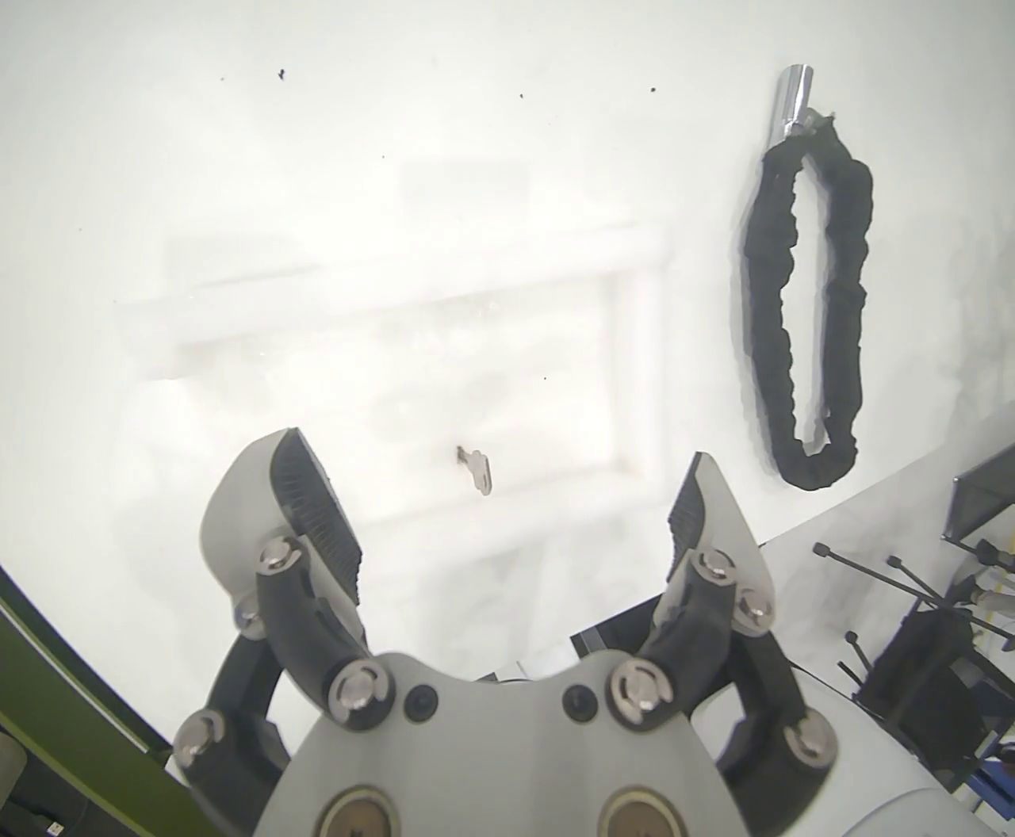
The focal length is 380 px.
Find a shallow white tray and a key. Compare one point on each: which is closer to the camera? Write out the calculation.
Shallow white tray: at (638, 315), depth ≈ 19.9 cm
Key: at (476, 468), depth ≈ 23.2 cm
Depths: 19.9 < 23.2
Closer to the camera: shallow white tray
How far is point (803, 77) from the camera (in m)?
0.204
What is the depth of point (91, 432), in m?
0.187
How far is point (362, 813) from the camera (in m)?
0.046
